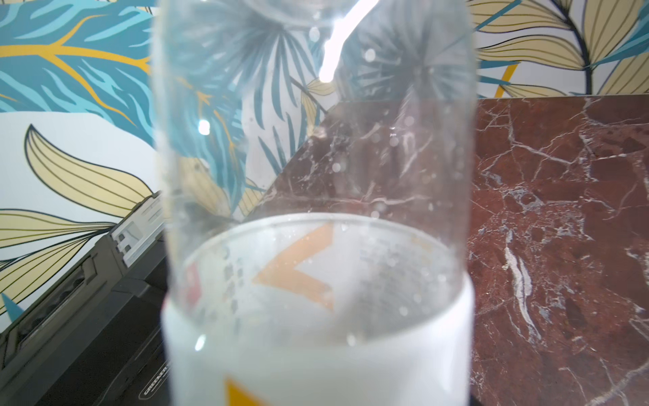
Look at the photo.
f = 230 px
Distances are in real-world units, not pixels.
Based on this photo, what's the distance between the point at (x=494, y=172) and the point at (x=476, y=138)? around 87 millimeters
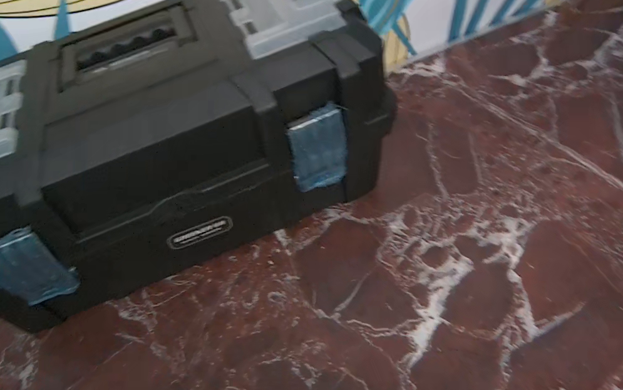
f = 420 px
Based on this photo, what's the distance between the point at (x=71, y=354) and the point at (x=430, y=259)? around 352 millimeters
